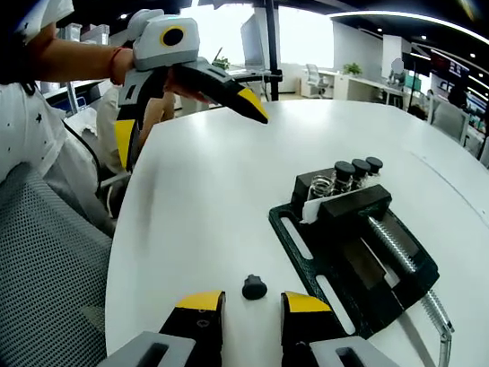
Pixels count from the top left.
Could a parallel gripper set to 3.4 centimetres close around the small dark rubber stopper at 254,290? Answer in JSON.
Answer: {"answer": true}
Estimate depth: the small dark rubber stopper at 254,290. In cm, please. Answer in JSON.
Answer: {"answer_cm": 12.9}
